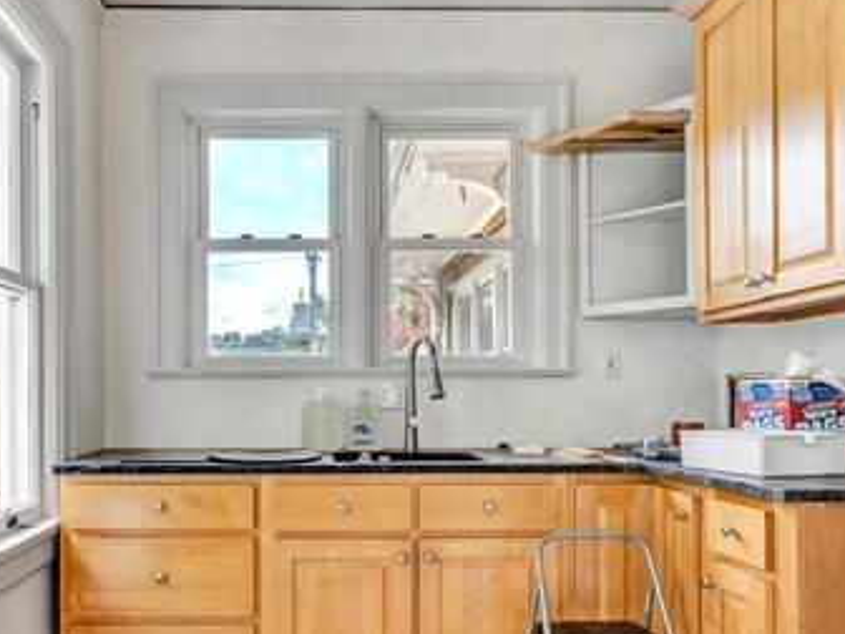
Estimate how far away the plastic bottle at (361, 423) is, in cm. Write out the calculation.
Edges: (362, 388), (364, 451)
Real size ≈ 23.1 cm
Apparent size = sqrt((364 - 362)^2 + (451 - 388)^2) = 63 px
Focal length ≈ 860 px
Depth = focal length * real size / apparent size = 860 * 23.1 / 63 = 315.3 cm
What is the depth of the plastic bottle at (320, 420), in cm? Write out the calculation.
Edges: (323, 387), (323, 453)
Real size ≈ 24.2 cm
Apparent size = 453 - 387 = 66 px
Depth = focal length * real size / apparent size = 860 * 24.2 / 66 = 315.3 cm
